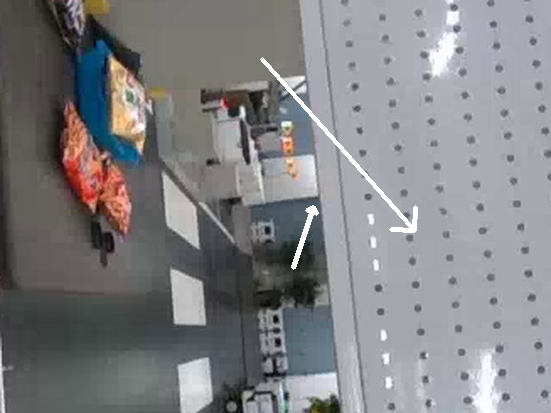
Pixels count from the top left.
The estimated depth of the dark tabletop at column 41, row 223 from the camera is 1.29 m.
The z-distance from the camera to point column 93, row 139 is 1.57 m.
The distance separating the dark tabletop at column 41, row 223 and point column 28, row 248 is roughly 0.09 m.
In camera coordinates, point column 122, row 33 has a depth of 2.00 m.
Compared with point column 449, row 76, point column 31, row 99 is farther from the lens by 0.83 m.
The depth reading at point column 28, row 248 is 1.21 m.
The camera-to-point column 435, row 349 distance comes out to 0.45 m.
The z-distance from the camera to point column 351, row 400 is 0.45 m.
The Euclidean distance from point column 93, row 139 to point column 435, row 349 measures 1.27 m.
